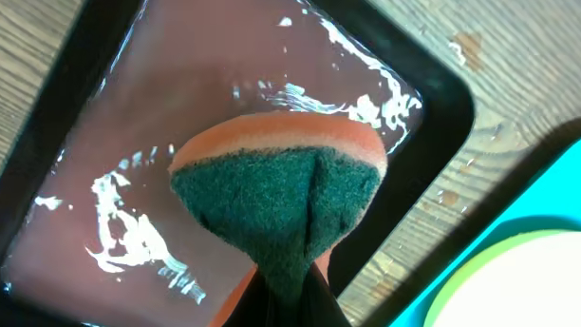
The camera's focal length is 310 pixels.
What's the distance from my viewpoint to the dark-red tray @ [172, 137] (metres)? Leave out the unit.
0.185
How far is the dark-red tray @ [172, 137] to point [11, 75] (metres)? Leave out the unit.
0.091
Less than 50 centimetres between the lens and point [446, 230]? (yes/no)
yes
